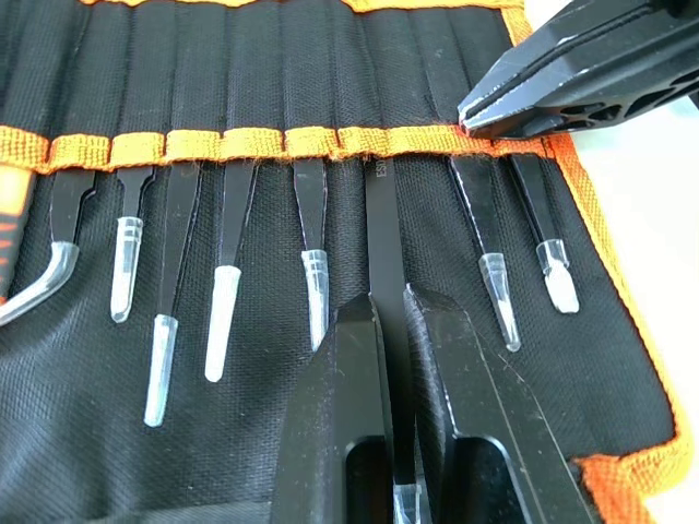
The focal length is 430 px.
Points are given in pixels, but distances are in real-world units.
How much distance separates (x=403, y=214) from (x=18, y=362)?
10.0 centimetres

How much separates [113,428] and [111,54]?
4.44 inches

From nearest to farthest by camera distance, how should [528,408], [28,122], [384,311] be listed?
1. [528,408]
2. [384,311]
3. [28,122]

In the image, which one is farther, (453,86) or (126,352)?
(453,86)

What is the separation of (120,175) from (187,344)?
52 mm

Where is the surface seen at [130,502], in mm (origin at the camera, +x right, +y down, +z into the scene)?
(-45, 50, 87)

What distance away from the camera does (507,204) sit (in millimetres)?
124

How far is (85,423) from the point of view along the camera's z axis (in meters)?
0.091

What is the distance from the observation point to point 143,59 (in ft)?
0.438

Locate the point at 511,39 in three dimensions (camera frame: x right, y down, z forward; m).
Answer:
(0.058, -0.079, 0.152)

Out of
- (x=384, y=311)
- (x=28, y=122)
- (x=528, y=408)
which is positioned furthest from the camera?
(x=28, y=122)

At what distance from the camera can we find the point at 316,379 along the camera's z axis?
0.222 feet

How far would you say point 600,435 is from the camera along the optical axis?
99 millimetres

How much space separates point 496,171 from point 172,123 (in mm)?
96

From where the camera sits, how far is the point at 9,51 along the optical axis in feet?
0.426

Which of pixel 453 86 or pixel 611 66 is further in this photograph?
pixel 453 86

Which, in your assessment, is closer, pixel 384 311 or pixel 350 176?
pixel 384 311

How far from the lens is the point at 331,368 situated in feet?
0.223

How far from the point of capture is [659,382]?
0.345 ft

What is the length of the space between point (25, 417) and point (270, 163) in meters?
0.084

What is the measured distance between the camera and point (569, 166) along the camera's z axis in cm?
13.1

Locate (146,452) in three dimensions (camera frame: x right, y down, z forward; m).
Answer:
(-0.044, 0.041, 0.091)

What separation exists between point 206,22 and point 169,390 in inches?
4.68
